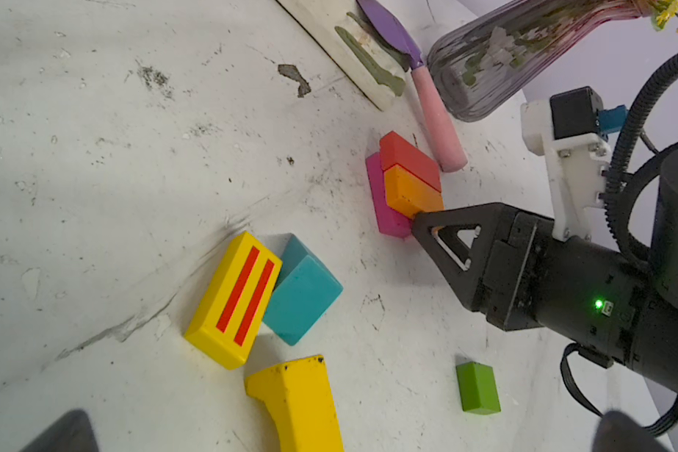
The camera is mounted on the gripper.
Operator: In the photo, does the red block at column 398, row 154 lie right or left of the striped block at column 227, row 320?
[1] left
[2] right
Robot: 2
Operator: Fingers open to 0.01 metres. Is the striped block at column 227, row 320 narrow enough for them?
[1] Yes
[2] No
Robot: 2
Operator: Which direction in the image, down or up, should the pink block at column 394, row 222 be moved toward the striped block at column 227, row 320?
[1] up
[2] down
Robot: 2
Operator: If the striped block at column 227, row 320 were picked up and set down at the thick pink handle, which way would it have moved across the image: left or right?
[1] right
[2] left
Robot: 1
